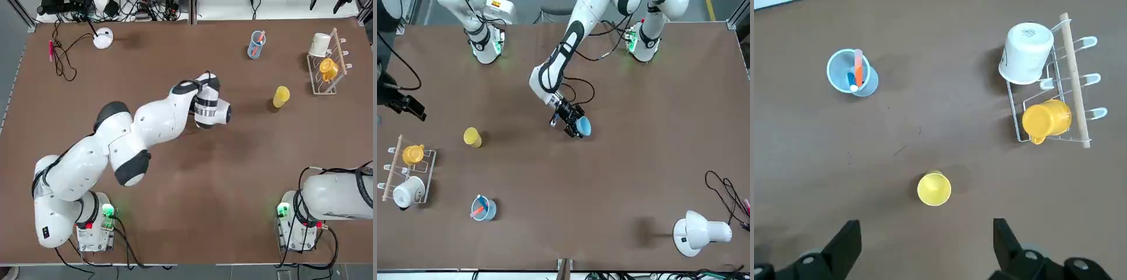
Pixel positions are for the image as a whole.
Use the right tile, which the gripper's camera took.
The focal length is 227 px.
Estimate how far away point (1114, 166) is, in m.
0.599
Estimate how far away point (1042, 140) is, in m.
0.473
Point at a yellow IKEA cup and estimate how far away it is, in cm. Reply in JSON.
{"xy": [934, 188], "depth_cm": 58.5}
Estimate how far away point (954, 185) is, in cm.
59.4
